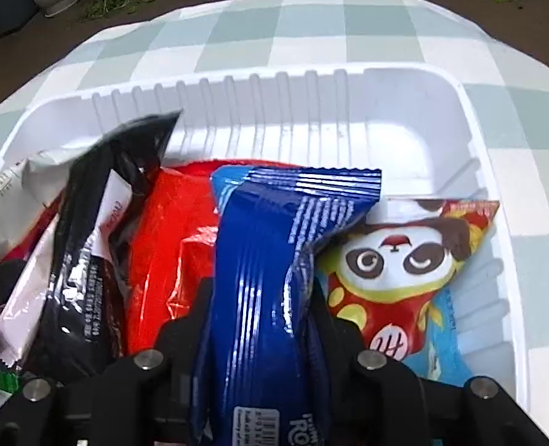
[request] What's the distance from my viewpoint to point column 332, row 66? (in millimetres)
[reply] 184 mm.
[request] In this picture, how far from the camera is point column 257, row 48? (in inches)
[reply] 9.8 in.
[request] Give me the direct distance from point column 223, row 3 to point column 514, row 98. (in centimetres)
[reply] 26.5 cm.
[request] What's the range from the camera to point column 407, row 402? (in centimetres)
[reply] 6.5 cm.
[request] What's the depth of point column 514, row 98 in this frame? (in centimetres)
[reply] 19.1 cm.
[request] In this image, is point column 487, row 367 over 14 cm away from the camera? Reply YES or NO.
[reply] NO.
